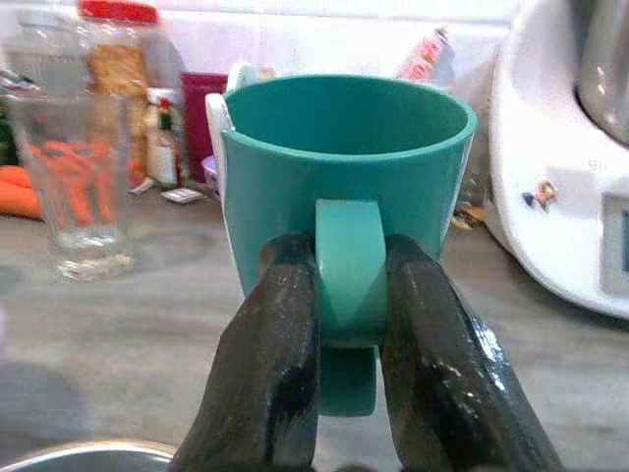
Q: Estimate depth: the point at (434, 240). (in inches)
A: about 4.6 inches
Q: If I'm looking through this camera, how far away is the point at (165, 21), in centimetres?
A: about 62.1 centimetres
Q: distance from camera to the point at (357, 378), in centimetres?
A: about 8.9 centimetres
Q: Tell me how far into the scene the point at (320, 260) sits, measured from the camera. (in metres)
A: about 0.081 metres
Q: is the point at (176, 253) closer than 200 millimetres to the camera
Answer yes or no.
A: no
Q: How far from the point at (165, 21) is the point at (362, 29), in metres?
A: about 0.308 metres
